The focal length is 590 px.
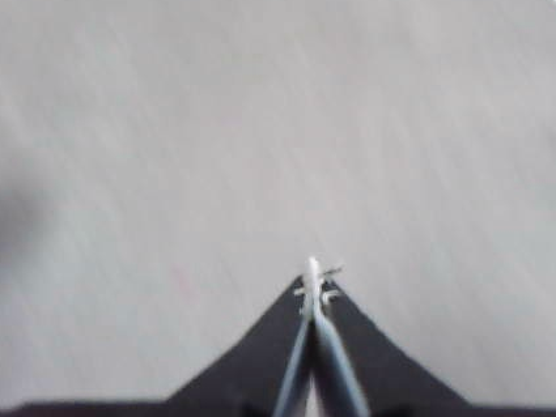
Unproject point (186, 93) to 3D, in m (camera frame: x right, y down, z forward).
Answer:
(-0.090, -0.114, 0.584)

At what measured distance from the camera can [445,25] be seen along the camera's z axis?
2.259ft

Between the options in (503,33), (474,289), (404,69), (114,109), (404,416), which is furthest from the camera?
(503,33)

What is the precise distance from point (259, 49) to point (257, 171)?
0.197 metres

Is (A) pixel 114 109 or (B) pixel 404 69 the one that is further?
(B) pixel 404 69

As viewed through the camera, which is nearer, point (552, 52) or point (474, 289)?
point (474, 289)

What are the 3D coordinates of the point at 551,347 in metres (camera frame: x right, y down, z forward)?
(0.184, 0.093, 0.394)

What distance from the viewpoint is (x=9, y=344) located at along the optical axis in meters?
0.396

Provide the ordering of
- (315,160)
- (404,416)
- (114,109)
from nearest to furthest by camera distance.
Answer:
(404,416)
(315,160)
(114,109)

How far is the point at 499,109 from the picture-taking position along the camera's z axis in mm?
577

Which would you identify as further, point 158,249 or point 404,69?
point 404,69

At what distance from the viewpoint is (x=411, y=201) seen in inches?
19.12

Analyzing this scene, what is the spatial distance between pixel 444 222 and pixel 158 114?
282mm

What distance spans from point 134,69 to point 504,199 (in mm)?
384

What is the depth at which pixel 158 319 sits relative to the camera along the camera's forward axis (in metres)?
0.408

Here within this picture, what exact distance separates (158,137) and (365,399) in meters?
0.480

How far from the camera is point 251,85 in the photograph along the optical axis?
0.597 metres

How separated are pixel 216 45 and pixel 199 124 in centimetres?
13.8

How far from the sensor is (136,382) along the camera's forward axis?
37.8 cm

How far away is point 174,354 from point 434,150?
0.292m

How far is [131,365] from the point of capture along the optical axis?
386 millimetres

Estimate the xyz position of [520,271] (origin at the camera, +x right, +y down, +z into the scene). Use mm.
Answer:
(182, 47, 437)

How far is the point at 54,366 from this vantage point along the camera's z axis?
0.386 meters
